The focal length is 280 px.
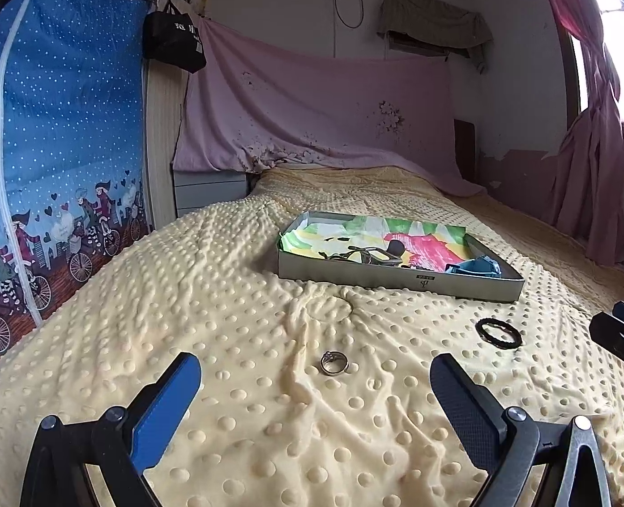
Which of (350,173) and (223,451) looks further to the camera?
(350,173)

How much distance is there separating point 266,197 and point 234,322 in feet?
2.05

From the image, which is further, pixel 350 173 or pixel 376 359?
pixel 350 173

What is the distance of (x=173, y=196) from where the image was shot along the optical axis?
137.7cm

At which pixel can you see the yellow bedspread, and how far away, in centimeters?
[230, 305], 27.5 centimeters

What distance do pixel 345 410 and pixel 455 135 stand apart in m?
1.97

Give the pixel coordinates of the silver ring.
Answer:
(334, 363)

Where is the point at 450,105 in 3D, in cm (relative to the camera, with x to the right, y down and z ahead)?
(95.5, -105.7, 155.0)

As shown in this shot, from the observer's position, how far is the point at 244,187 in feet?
4.56

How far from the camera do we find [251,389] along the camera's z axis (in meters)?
0.17

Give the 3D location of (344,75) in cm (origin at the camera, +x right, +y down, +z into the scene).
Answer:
(20.6, -117.9, 153.1)

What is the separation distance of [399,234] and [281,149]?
3.479 feet

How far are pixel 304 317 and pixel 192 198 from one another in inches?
53.41

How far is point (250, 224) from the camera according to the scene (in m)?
0.53

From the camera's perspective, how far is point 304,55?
58.45 inches

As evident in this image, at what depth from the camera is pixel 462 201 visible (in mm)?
1324

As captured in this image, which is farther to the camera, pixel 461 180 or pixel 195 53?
pixel 461 180

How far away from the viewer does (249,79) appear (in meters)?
1.47

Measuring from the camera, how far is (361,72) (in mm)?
1528
